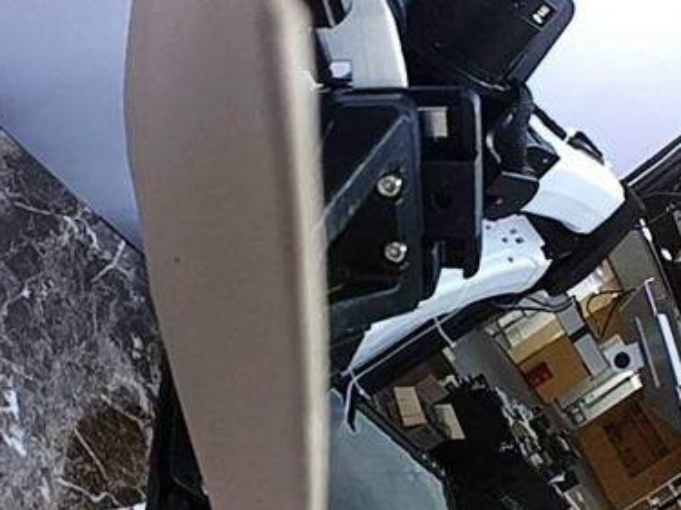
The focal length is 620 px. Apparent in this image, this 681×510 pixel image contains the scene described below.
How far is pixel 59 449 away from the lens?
0.331 m

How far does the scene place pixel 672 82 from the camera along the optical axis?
639mm

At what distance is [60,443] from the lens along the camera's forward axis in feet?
1.101

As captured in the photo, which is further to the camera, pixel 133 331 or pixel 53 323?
pixel 133 331

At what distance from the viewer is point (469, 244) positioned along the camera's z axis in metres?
0.213

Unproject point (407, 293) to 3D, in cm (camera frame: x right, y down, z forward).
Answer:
(2.1, 1.2, 19.8)

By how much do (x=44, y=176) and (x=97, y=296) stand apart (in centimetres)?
12.7

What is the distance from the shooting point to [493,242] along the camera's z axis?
0.512 meters

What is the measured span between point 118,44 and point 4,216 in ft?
0.692

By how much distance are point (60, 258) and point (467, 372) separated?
349.4cm

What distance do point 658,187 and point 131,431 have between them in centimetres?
63.6

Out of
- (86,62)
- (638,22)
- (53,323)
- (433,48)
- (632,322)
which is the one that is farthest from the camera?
(632,322)

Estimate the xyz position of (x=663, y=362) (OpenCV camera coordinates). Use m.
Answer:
(0.363, 0.116, 0.628)

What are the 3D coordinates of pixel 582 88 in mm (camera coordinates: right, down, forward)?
(264, -180, 629)

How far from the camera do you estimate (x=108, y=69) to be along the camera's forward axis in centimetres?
54.5

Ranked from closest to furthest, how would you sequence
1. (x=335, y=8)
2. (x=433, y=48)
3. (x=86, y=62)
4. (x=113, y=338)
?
(x=335, y=8)
(x=433, y=48)
(x=113, y=338)
(x=86, y=62)

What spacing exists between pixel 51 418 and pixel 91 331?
0.328ft

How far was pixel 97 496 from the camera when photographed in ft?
1.093

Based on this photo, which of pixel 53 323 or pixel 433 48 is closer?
pixel 433 48

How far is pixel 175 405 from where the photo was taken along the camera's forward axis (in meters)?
0.455

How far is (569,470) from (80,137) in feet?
12.546

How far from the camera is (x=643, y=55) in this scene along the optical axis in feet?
2.029

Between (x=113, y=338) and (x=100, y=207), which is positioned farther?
(x=100, y=207)
